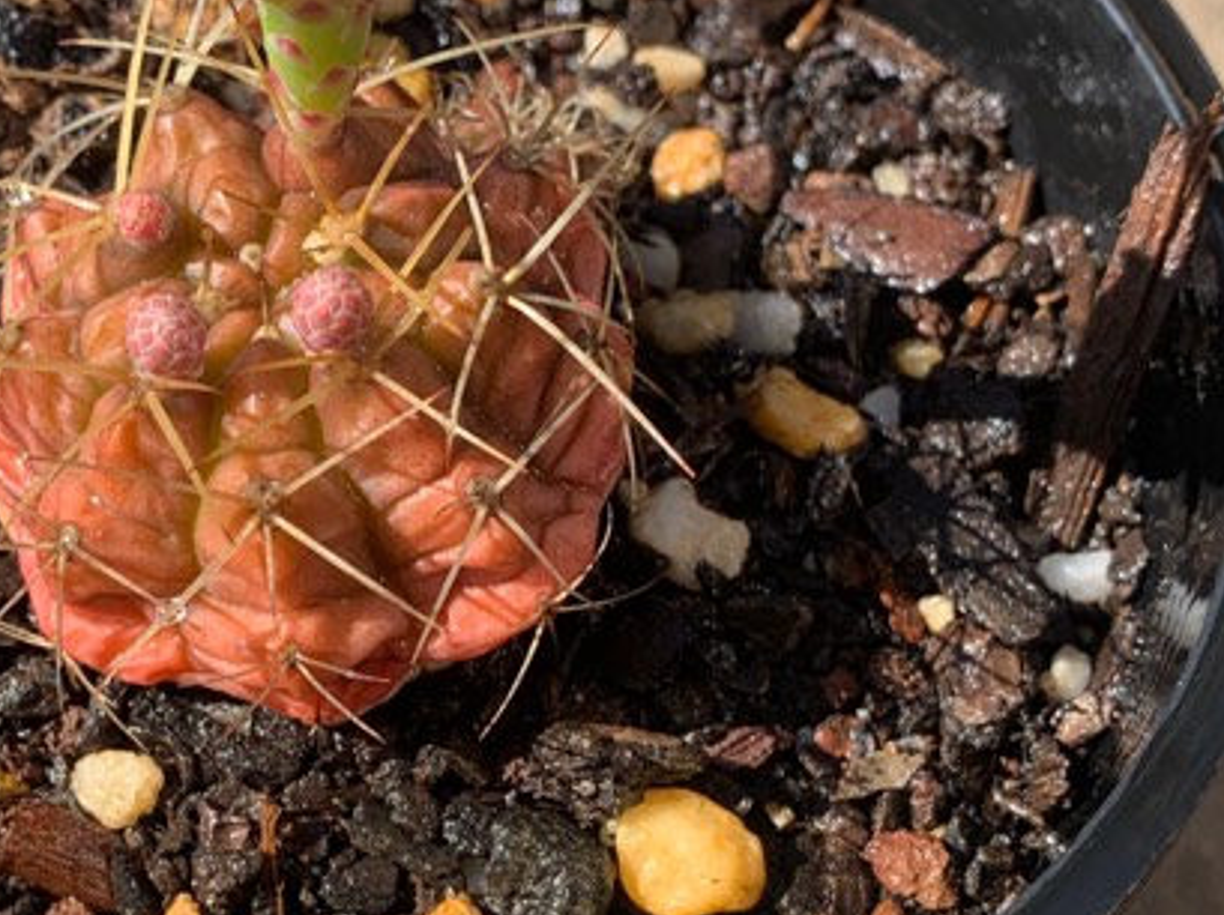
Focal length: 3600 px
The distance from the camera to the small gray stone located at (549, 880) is 26.2 centimetres.
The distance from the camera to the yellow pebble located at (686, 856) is 26.4 centimetres.
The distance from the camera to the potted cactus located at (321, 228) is 24.5 centimetres.
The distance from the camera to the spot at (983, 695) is 27.5 centimetres.
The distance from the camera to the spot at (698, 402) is 28.7 centimetres.
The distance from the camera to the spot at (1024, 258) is 29.6 centimetres.
